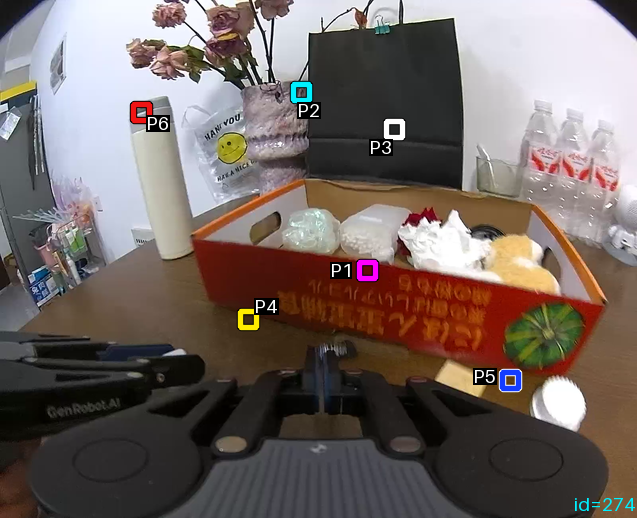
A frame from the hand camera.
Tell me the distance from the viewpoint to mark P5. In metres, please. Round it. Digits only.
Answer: 0.17
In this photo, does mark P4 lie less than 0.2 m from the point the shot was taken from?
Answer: No.
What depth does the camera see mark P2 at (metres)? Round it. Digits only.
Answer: 0.45
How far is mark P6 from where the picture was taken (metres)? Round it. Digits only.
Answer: 0.27
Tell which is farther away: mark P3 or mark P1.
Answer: mark P3
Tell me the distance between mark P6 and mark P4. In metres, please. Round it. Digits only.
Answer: 0.30
